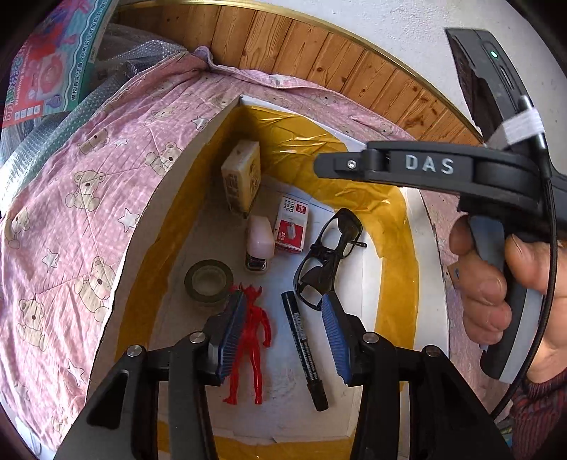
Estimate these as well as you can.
How broad is the pale pink stapler? The pale pink stapler is approximately 27 millimeters in width.
Let me know the depth of the black marker. The distance between the lens and the black marker is 196 millimeters.
How far are the black marker at [305, 346] and the red-and-white staple box at [292, 224] from each other? From the black marker to the red-and-white staple box it is 139 millimeters.
Give me the range from the camera to the grey tape roll. The distance between the lens and the grey tape roll is 199 millimeters.
Let me check the distance from the pale pink stapler at [259, 244] to the grey tape roll at [208, 281]. Taking depth into account, the pale pink stapler and the grey tape roll are 62 millimeters apart.
